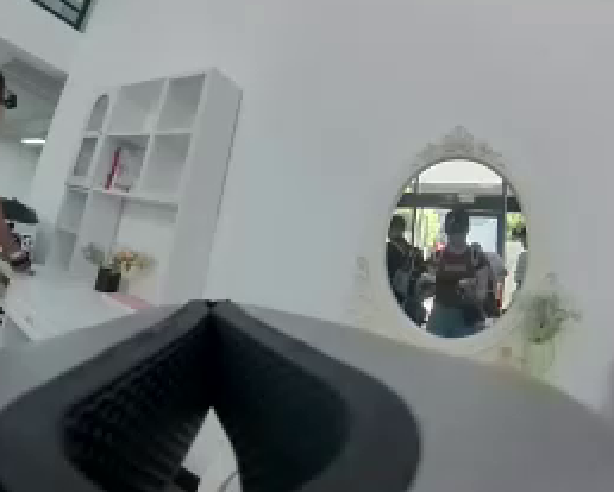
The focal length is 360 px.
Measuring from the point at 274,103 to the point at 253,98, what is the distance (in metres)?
0.14

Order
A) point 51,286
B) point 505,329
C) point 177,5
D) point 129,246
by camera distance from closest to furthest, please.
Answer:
1. point 505,329
2. point 51,286
3. point 129,246
4. point 177,5

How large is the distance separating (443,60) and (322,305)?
3.401 ft

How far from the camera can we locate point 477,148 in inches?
45.02

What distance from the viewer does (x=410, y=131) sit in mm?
1314

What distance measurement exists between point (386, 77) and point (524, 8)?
0.63 metres

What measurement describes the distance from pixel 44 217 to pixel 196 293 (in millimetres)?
1586

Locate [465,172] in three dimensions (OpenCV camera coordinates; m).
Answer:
(0.548, -0.225, 1.220)

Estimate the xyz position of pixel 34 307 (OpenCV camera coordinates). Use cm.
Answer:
(-102.1, 31.2, 118.1)

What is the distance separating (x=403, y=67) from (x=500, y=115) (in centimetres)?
42.3

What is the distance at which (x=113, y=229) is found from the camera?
179.7 cm

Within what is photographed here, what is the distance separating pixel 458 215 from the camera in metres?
1.22

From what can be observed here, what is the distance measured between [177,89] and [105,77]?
122.5cm

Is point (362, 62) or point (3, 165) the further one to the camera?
point (3, 165)

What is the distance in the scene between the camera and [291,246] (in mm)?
1461

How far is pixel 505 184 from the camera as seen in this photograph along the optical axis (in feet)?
3.81

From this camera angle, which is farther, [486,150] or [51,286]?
[51,286]

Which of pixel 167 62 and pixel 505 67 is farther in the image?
pixel 167 62

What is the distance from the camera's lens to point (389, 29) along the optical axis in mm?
1374

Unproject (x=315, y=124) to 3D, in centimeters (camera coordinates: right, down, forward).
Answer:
(4.9, -50.4, 147.4)

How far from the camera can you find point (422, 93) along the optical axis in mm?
1304

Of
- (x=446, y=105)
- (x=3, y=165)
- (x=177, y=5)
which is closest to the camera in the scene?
(x=446, y=105)

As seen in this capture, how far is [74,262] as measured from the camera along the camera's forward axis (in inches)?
63.58
